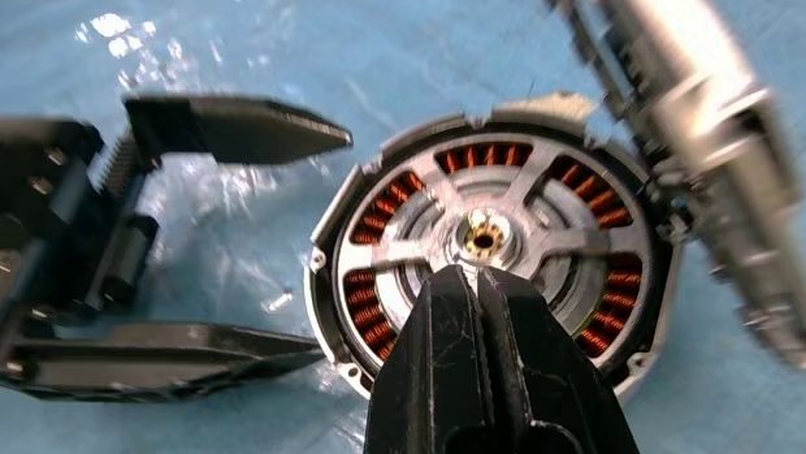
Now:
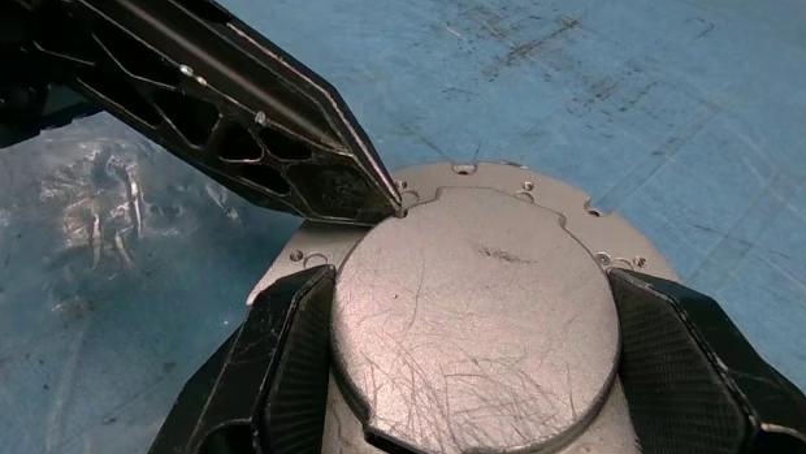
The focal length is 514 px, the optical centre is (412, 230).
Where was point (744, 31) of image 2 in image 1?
out of view
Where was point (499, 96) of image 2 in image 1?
[553, 31]
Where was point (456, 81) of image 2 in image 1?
[511, 23]
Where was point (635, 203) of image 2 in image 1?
hidden
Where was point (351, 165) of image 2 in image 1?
moved
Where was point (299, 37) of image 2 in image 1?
[367, 7]
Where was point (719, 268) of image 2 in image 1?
hidden
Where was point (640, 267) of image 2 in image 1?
hidden
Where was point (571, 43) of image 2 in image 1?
out of view
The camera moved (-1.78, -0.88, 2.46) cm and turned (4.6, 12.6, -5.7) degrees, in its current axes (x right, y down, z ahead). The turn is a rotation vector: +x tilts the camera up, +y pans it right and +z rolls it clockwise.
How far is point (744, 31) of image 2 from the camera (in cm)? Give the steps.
Match in image 1: out of view, so can't triangulate
Depth by eye ~ 24.6 cm
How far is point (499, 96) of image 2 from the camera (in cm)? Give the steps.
Match in image 1: (553, 31)
Lens distortion: small
Corrected for the turn = (553, 31) rotated by (-4.6, -12.6, 5.7) degrees = (450, 92)
Parallax in x = 450 - 499 = -49 px
Pixels from centre = 450 - 412 = 38 px
Depth = (focal length * move right - pixels from centre * move ahead) / parallax = (514 * (-1.78) - 38 * 2.46) / (-49) = (-914.92 - 93.48) / (-49) = -1008.4 / (-49) = 20.6 cm
